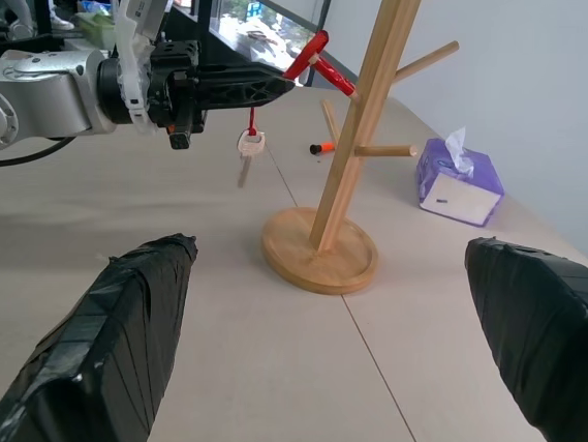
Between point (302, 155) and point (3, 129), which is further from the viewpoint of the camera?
point (302, 155)

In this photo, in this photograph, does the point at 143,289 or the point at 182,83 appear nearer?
the point at 143,289

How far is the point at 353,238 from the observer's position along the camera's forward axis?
45.0 centimetres

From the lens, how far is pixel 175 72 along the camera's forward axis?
0.288m

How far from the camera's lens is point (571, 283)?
2.78 inches

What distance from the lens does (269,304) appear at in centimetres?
36.9

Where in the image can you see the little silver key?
(248, 145)

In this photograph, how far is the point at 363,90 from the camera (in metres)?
0.337

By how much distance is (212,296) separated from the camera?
1.187 ft

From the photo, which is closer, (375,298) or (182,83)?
(182,83)

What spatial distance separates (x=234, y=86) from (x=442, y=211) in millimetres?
369

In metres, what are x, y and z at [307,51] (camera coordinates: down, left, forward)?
(-0.124, -0.010, 0.295)

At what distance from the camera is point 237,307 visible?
0.358 meters

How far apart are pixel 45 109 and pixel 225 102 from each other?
0.128 m

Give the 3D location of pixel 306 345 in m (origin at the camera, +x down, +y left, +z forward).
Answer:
(0.104, -0.011, 0.342)

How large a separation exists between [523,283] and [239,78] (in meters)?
0.265

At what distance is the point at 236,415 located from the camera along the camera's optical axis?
28.1 cm

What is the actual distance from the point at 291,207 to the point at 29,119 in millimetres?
289
